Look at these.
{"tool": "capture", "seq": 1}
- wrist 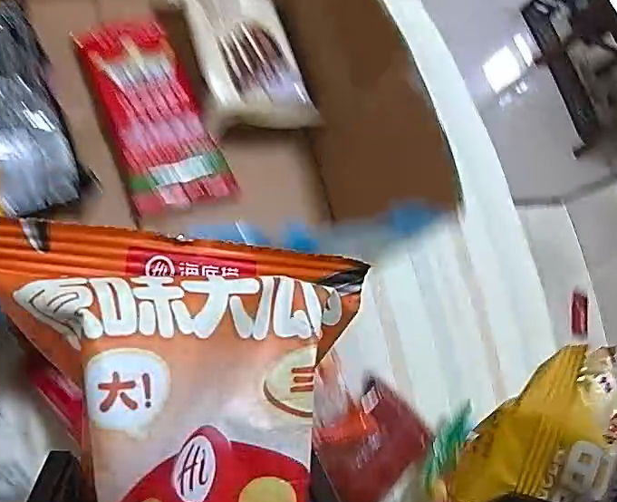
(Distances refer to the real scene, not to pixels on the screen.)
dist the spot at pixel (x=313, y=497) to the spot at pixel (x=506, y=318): 15 in
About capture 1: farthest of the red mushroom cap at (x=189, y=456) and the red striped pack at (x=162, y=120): The red striped pack
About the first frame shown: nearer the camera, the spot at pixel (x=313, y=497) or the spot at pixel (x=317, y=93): The spot at pixel (x=313, y=497)
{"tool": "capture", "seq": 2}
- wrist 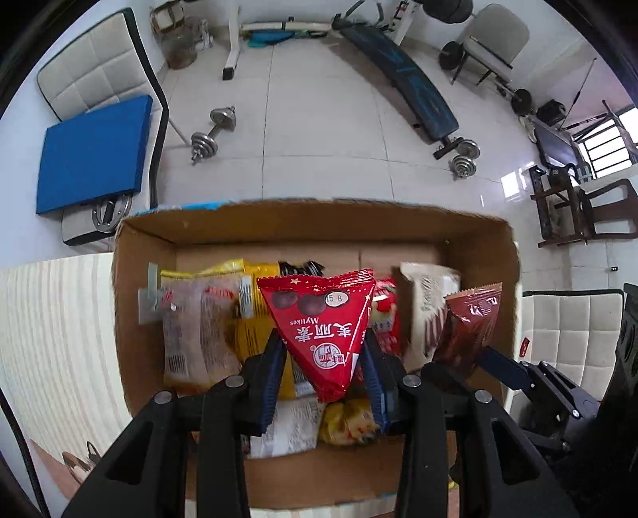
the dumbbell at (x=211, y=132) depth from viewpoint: 36 in
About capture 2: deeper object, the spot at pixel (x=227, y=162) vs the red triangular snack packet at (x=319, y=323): The spot at pixel (x=227, y=162)
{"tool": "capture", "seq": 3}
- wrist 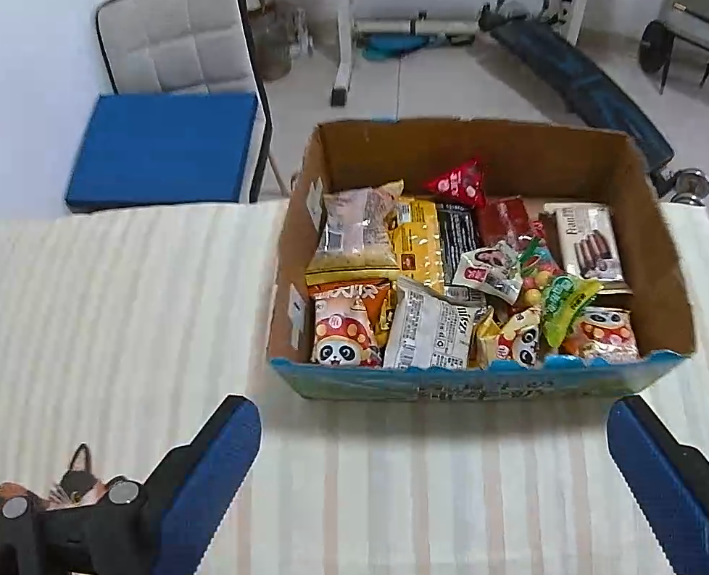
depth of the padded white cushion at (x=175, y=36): 35 in
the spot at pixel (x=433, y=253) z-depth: 17 in
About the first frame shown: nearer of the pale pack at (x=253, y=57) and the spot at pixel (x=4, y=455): The spot at pixel (x=4, y=455)
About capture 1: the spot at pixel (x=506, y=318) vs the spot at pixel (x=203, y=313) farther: The spot at pixel (x=506, y=318)
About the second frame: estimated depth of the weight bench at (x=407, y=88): 38 in
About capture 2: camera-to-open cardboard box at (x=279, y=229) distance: 8 in
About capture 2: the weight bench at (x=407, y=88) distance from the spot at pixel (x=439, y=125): 10 in
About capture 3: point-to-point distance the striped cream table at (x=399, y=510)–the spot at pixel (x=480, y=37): 85 in
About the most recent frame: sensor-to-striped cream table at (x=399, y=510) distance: 14 in
